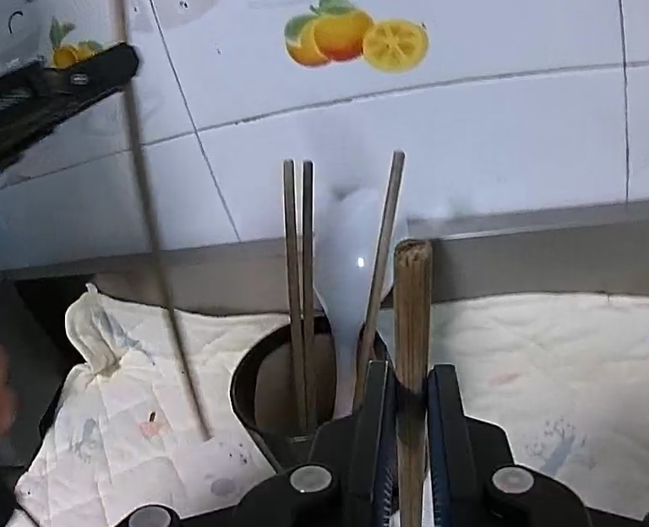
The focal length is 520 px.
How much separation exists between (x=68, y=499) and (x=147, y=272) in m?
0.238

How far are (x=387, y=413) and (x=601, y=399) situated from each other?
0.312m

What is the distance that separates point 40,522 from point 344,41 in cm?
49.4

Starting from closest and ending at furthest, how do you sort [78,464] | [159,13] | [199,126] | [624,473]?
[624,473], [159,13], [199,126], [78,464]

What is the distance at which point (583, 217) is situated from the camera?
34.9cm

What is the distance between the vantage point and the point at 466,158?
1.196ft

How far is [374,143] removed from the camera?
37.7 cm

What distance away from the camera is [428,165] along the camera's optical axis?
1.234ft

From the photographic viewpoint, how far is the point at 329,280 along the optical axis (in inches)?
13.62

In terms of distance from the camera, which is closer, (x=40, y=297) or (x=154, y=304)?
(x=154, y=304)

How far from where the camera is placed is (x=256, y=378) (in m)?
0.349

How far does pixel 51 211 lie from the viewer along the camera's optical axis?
0.520 m

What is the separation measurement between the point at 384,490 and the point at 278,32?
33.2cm

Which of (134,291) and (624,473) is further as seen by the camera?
(134,291)

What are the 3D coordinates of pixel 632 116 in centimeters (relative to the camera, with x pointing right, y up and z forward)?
(21.4, 10.4, 30.7)

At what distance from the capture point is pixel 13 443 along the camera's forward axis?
0.456 metres

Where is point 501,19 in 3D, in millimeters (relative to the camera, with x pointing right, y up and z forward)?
(111, 159, 296)
